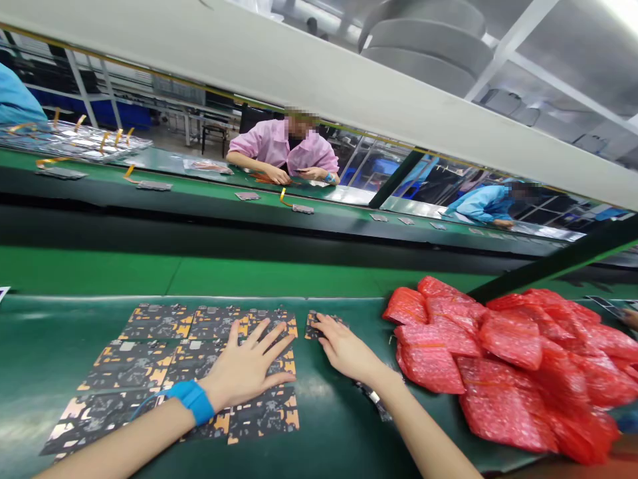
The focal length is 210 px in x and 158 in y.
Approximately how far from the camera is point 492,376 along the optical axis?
1.360 ft

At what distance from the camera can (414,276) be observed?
70.4cm

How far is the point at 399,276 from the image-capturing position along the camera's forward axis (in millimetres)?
683

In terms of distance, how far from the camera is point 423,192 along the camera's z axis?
370.2 centimetres

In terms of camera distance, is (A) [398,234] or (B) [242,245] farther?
(A) [398,234]

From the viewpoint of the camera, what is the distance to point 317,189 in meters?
1.246

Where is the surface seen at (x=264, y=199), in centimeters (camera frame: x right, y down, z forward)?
(-22.6, -21.4, 85.4)

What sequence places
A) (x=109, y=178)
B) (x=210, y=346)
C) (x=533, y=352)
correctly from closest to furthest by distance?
(x=210, y=346), (x=533, y=352), (x=109, y=178)

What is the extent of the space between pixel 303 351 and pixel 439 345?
272 mm

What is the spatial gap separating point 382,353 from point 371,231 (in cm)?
60.7

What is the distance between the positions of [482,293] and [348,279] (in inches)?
15.12

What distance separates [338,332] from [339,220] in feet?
2.069

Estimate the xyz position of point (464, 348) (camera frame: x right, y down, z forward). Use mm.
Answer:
(293, 293, 449)

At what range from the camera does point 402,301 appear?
0.532 m

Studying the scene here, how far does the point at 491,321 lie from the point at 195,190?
3.257 ft

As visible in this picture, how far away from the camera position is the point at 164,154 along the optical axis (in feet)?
2.901

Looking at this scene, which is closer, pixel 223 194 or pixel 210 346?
pixel 210 346

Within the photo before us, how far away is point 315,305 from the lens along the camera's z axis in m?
0.471

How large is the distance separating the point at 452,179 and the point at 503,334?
4329mm

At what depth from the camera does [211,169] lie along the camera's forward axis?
904 mm

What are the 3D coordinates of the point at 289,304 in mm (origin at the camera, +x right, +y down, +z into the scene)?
(-65, 186, 451)

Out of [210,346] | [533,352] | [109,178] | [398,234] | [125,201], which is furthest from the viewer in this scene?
[398,234]

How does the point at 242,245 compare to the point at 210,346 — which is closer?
the point at 210,346
